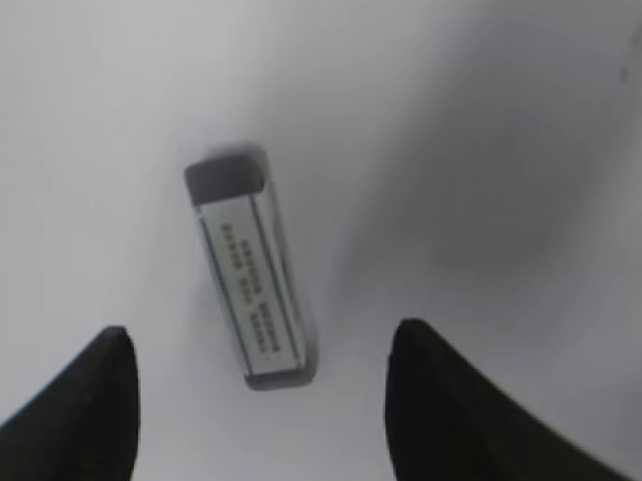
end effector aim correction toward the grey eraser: 3 millimeters left / 5 millimeters up
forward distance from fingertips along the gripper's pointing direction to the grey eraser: 29 millimeters
